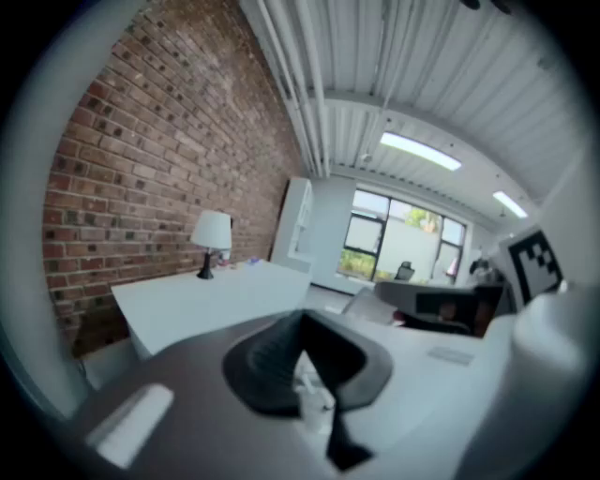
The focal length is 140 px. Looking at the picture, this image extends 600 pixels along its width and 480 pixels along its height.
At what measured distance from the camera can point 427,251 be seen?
10.275 feet

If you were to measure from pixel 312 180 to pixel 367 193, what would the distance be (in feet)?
4.789

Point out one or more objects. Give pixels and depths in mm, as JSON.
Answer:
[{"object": "desk", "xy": [216, 300], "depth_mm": 518}]

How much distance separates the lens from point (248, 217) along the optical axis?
133.7 cm

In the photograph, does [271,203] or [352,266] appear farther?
[352,266]

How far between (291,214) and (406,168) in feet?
8.523

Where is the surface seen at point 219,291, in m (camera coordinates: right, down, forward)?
(-0.395, 0.241, 0.604)

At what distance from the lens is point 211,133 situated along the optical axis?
65.1 cm

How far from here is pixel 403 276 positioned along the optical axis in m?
2.602

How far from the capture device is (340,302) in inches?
105.92

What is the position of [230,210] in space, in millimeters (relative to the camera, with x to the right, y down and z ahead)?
(-580, -248, 1058)

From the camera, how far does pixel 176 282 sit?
51.8 cm

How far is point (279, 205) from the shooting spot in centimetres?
199.9

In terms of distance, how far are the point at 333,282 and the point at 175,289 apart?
298.7 centimetres

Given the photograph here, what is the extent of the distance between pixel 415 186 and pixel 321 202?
2.415 meters

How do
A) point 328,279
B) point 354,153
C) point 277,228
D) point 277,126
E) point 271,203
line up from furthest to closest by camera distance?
point 328,279
point 354,153
point 277,228
point 271,203
point 277,126

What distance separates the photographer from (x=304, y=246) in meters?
3.127
